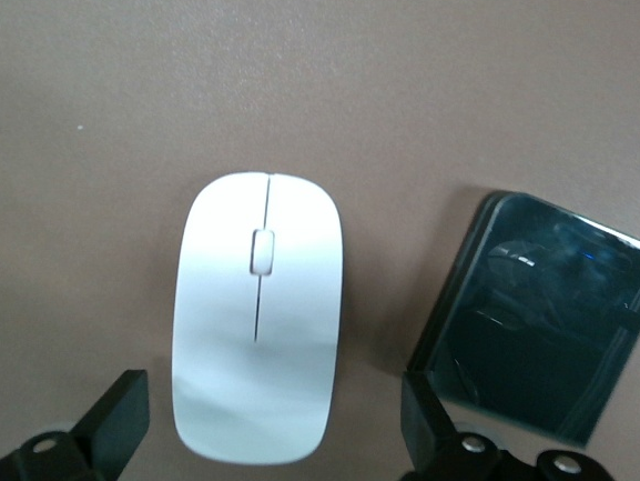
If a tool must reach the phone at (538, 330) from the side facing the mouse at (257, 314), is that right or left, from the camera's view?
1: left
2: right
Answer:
1
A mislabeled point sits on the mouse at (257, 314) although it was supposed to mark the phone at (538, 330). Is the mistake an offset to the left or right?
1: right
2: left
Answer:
2
